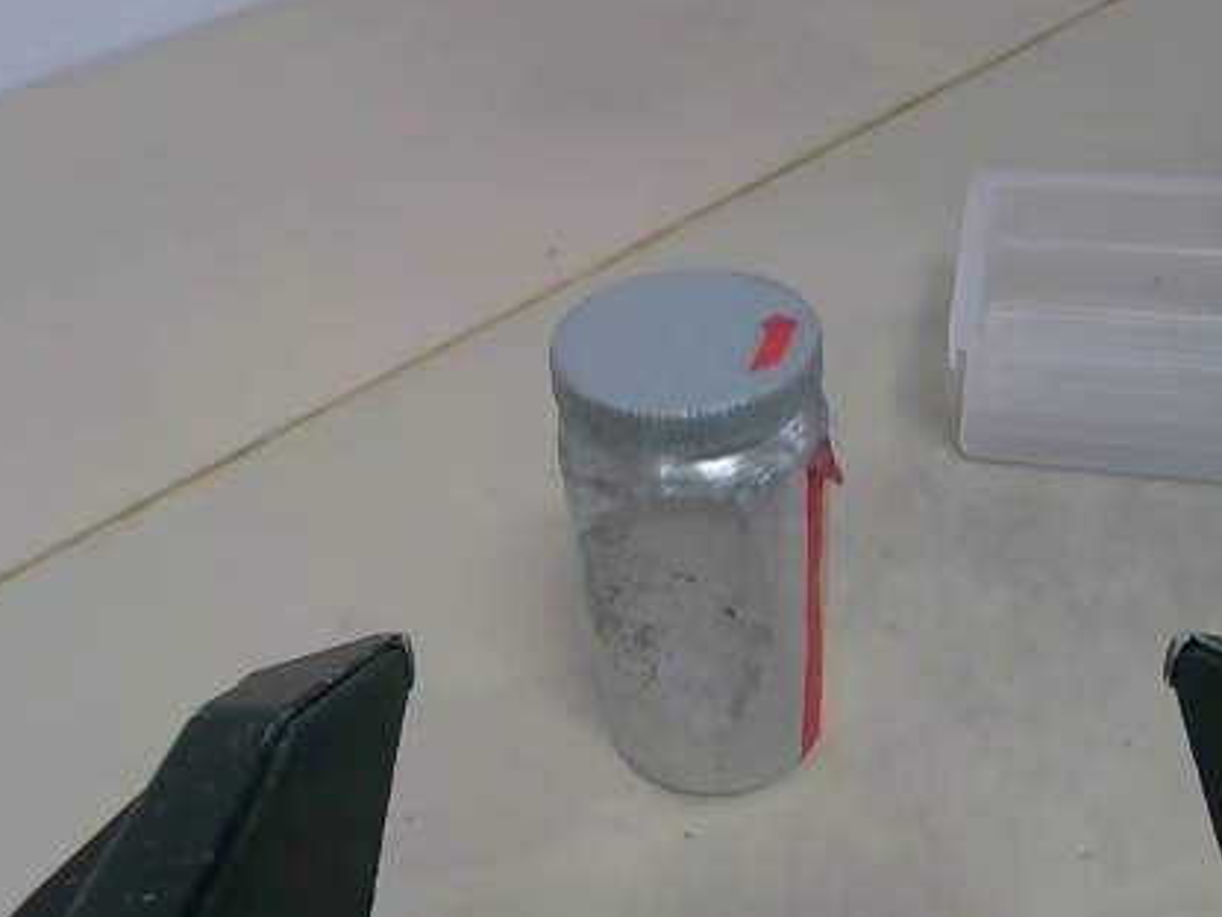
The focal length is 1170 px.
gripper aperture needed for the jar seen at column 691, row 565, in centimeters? Close to 4.8 centimeters.
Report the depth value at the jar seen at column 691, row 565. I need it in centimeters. 21.4 centimeters from the camera.
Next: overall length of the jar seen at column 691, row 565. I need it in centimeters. Roughly 11.2 centimeters.
